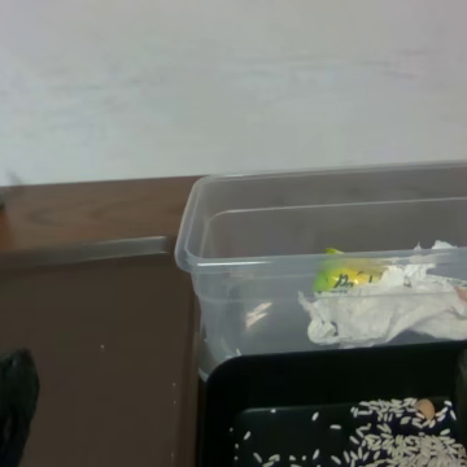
the dark serving tray seen at x=88, y=304 sideways distance from gripper: Left 5.4 inches.
the dark serving tray seen at x=88, y=304 offset from the fingertips along pointing direction: 9.7 inches.
